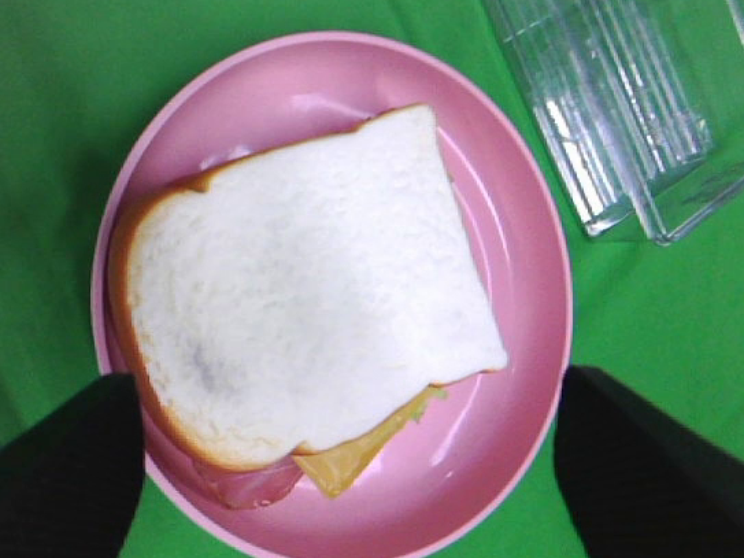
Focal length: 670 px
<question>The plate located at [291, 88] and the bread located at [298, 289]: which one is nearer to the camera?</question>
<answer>The closer one is the bread.</answer>
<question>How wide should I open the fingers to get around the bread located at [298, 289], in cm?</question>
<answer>Maybe 13.1 centimetres.</answer>
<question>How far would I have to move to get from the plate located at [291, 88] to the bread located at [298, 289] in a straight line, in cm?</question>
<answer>I get 9.3 centimetres.</answer>
